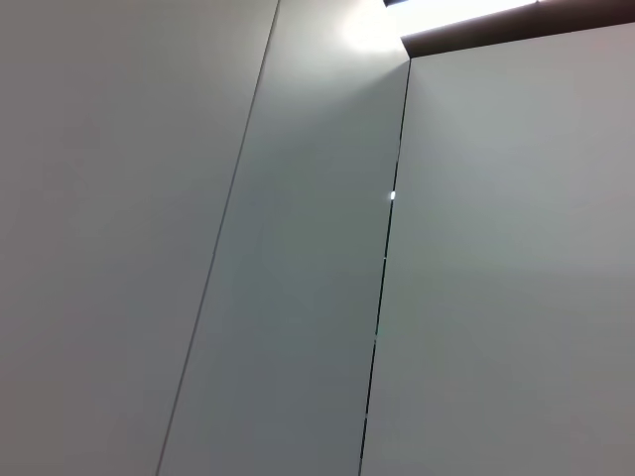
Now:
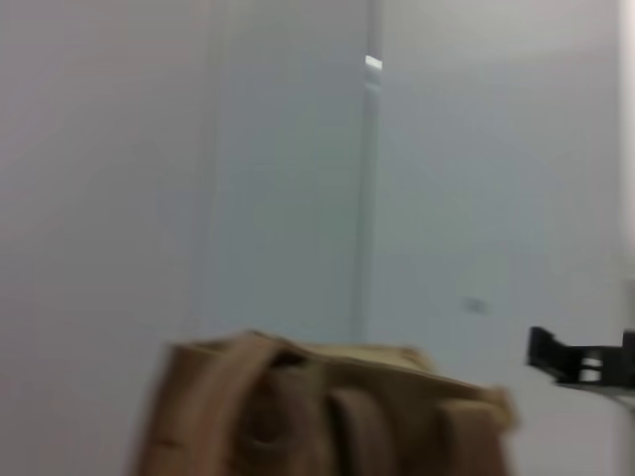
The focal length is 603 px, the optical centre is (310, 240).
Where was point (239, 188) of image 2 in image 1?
[256, 391]
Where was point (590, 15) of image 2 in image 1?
out of view
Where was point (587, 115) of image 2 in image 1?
out of view
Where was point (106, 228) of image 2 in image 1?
[77, 436]
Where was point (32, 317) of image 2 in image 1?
out of view
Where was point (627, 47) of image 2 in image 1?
out of view
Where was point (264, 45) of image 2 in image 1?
[312, 224]
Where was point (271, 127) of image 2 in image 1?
[304, 318]
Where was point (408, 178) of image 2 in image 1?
[447, 403]
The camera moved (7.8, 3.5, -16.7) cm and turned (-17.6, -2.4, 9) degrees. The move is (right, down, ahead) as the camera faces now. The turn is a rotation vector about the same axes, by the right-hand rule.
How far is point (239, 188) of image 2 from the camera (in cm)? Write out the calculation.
Match in image 1: (256, 391)
Lens distortion: small
Without the rotation = (256, 391) rotated by (17.6, 2.4, -9) degrees = (292, 208)
Shift in x = 292 - 239 = 53 px
Pixels from centre = 292 - 310 = -18 px
Depth = (focal length * move right - pixels from centre * move ahead) / shift = (603 * 7.8 - (-18) * (-16.7)) / 53 = (4703.4 - 300.6) / 53 = 4402.8 / 53 = 83.1 cm
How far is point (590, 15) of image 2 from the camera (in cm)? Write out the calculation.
Match in image 1: out of view, so can't triangulate
Estimated depth: about 90.6 cm
